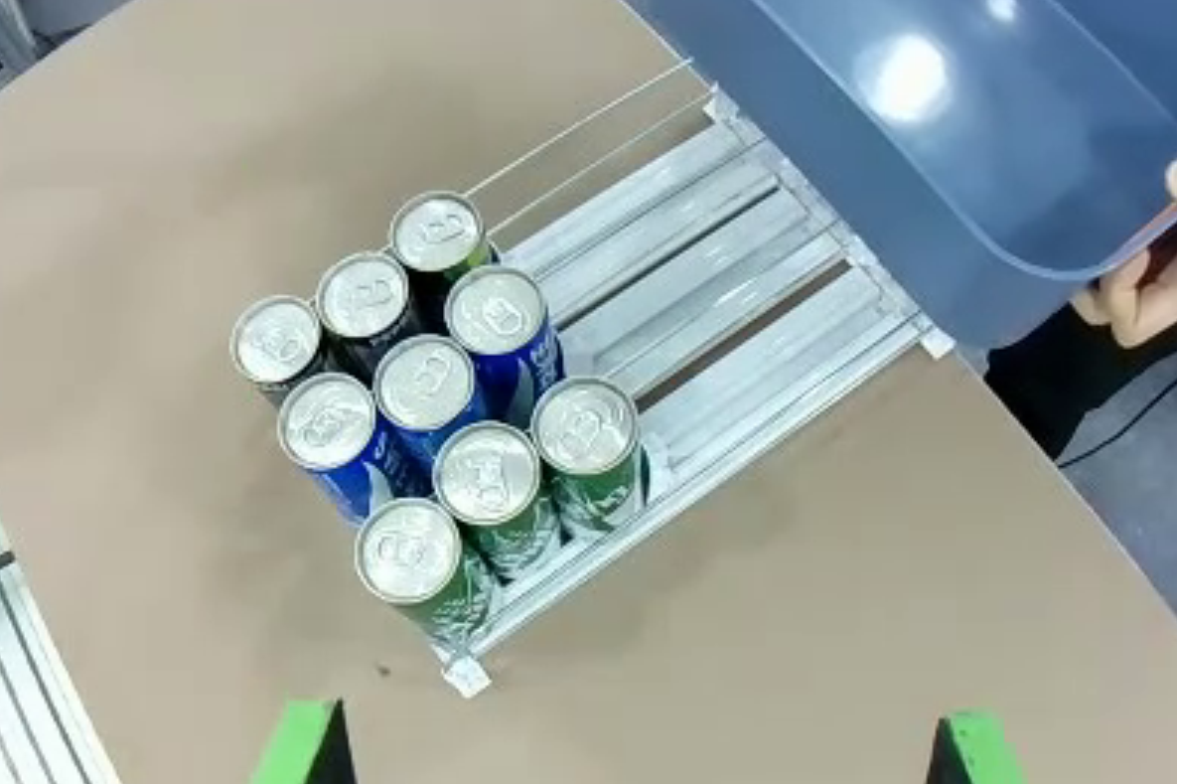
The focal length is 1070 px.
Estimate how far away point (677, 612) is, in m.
0.62
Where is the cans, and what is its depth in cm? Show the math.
Pixel: (430, 442)
Opposite edges: (390, 425), (482, 389)
Size in pixels = √((482 − 390)² + (425 − 389)²) = 99 px
Real size ≈ 4.9 cm
Depth = focal length × real size / size in pixels = 1070 × 4.9 / 99 = 53.0 cm
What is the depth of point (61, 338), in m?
0.71
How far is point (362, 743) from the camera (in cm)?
60.7
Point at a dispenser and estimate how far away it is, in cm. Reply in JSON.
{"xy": [713, 275], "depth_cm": 69.4}
